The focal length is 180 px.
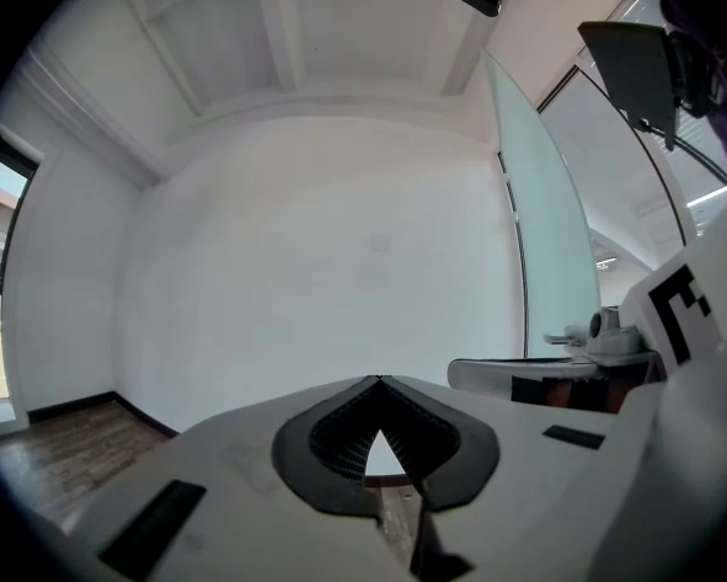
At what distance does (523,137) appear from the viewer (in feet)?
2.456

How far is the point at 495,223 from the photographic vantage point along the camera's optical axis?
1014 mm

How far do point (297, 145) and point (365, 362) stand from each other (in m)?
1.350

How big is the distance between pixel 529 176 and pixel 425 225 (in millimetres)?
811

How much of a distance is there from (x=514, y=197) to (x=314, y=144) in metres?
1.404

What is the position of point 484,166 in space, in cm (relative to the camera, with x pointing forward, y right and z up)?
(105.0, 88.2, 91.9)

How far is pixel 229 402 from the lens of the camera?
0.817 m

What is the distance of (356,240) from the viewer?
3.060ft

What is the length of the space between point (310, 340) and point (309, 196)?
76.5cm

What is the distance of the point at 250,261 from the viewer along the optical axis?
89.4 cm

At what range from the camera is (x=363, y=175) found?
96.8 cm

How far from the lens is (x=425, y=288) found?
0.937 m

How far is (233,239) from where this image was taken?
0.901m

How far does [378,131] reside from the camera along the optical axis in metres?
1.004

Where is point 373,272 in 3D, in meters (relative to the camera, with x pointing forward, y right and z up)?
(0.924, 0.049, 0.093)

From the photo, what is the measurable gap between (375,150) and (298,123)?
608 millimetres

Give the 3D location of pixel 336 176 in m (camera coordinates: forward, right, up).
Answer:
(0.958, -0.162, 0.656)

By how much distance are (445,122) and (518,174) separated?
67.8 cm
